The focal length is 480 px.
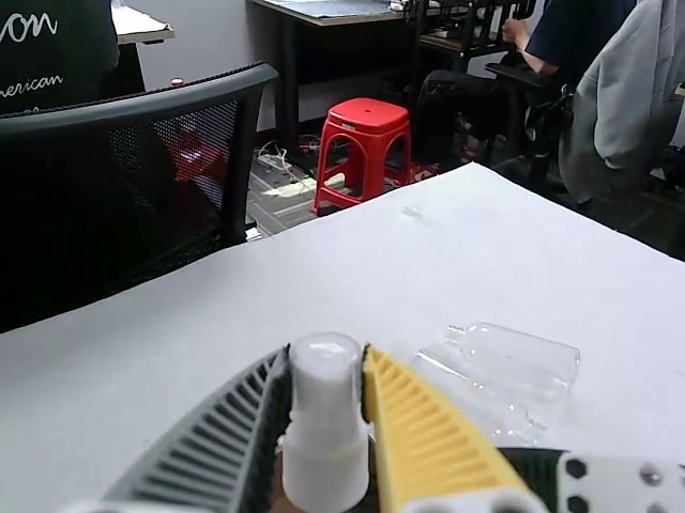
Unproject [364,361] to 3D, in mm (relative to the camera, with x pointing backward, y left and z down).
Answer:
(-121, -5, 26)

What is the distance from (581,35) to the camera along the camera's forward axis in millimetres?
1534

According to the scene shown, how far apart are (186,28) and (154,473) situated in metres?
2.435

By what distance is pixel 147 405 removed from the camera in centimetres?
39.6

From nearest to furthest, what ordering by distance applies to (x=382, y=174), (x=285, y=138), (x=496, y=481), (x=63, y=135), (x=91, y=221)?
(x=496, y=481) → (x=63, y=135) → (x=91, y=221) → (x=382, y=174) → (x=285, y=138)

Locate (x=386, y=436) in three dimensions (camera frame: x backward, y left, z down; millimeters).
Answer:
(-93, -8, 35)

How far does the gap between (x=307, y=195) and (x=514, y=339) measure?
5.849 ft

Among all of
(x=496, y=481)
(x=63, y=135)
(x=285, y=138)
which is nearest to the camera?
(x=496, y=481)

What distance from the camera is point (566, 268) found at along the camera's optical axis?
1.844 feet

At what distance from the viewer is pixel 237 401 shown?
3.94 inches

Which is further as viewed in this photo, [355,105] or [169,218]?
[355,105]

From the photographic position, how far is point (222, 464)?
0.084m

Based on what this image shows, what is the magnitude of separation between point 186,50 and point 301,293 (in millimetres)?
2076

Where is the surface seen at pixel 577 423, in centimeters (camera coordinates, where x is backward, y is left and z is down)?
(-39.3, -18.9, 13.5)

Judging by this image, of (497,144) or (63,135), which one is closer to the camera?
(63,135)

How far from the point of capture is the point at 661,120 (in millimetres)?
1544

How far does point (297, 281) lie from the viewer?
0.525 meters

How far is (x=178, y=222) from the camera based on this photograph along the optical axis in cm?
62.7

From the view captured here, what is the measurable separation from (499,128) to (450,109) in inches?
9.30

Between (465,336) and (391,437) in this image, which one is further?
(465,336)

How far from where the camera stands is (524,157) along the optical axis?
1.925 metres

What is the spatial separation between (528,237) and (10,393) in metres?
0.568

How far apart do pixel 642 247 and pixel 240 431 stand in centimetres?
64.4
